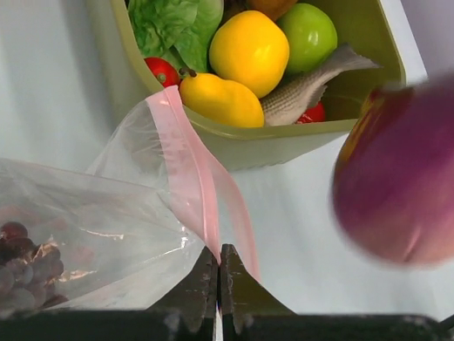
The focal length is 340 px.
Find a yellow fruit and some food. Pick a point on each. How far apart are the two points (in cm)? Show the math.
Yellow fruit: pixel (250, 50), depth ≈ 30.7 cm
Food: pixel (288, 100), depth ≈ 33.5 cm
Difference in the image plane ≈ 5.4 cm
Depth difference = 33.5 − 30.7 = 2.8 cm
Straight-line distance = √(difference in the image plane² + depth difference²) = √(5.4² + 2.8²) = 6.1 cm
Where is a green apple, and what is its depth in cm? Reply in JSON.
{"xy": [308, 28], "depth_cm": 34.8}
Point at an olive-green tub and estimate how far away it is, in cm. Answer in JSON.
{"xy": [361, 22], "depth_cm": 35.2}
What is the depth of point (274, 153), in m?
0.335
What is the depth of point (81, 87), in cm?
35.8
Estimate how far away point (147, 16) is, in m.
0.299
